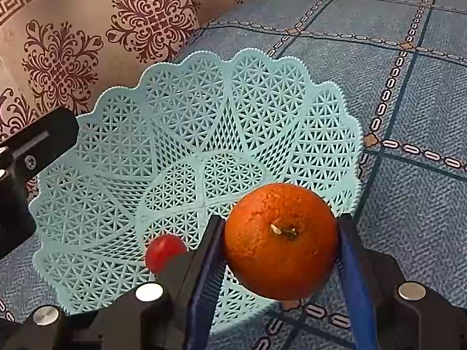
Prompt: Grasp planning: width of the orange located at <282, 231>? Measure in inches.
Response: about 1.4 inches

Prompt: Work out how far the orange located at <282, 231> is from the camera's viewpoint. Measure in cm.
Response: about 10.3 centimetres

